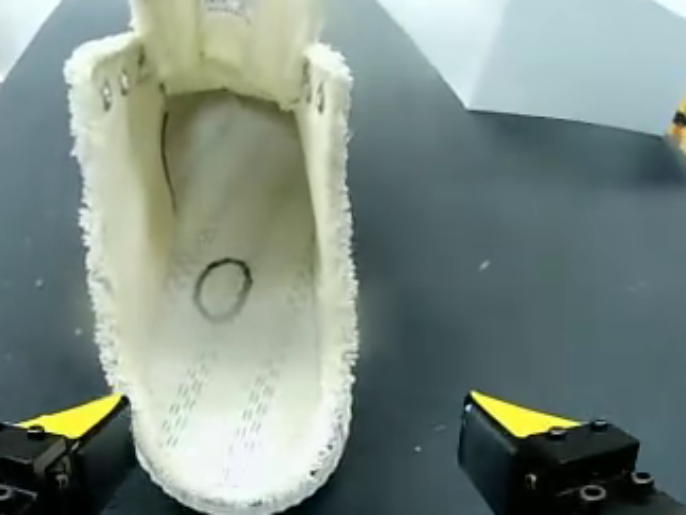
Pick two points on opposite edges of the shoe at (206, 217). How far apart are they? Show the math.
Real size ≈ 7.9 cm
Endpoints: (84, 230), (349, 203)
Size in the image = √((349 − 84)² + (230 − 203)²) = 266 px
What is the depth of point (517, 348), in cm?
18.6
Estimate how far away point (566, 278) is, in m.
0.218
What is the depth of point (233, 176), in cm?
22.2
